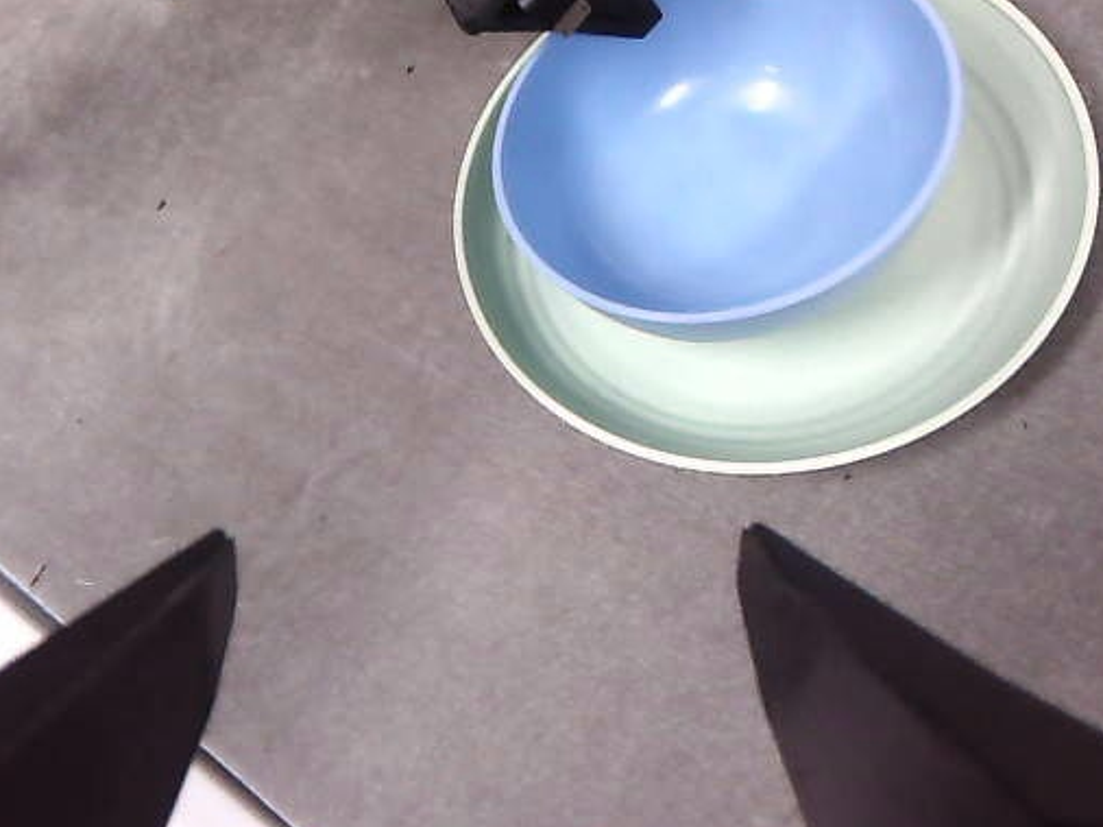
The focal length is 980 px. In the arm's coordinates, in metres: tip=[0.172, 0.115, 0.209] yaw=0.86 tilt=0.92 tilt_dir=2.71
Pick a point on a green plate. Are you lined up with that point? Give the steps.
Green plate: at (916, 343)
Where the gripper would land if it went straight down: (706, 733)
Gap right in the picture ≈ 0.076 m
Gap up in the picture ≈ 0.111 m
Picture right, in the arm's axes = (cos(yaw), sin(yaw)) = (cos(0.86), sin(0.86)) = (0.652, 0.758)
Picture up, in the arm's axes = (-sin(yaw), cos(yaw)) = (-0.758, 0.652)
Move = gap right × picture right + gap up × picture up = 0.076 × (0.652, 0.758) + 0.111 × (-0.758, 0.652) = (-0.035, 0.130) m
Target = tip + move = (0.172, 0.115) + (-0.035, 0.130) = (0.137, 0.245) m
Distance to move = √((-0.035)² + 0.130²) = 0.135 m
Lined up (within 0.02 m)? 0.135 ≥ 0.02, so no
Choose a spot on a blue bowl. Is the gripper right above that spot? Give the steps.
Blue bowl: at (702, 173)
Where the gripper would land if it went straight down: (706, 733)
Gap right in the picture ≈ 0.018 m
Gap up in the picture ≈ 0.186 m
Picture right, in the arm's axes = (cos(yaw), sin(yaw)) = (cos(0.86), sin(0.86)) = (0.652, 0.758)
Picture up, in the arm's axes = (-sin(yaw), cos(yaw)) = (-0.758, 0.652)
Move = gap right × picture right + gap up × picture up = 0.018 × (0.652, 0.758) + 0.186 × (-0.758, 0.652) = (-0.129, 0.135) m
Target = tip + move = (0.172, 0.115) + (-0.129, 0.135) = (0.043, 0.250) m
Distance to move = √((-0.129)² + 0.135²) = 0.187 m
Lined up (within 0.02 m)? 0.187 ≥ 0.02, so no
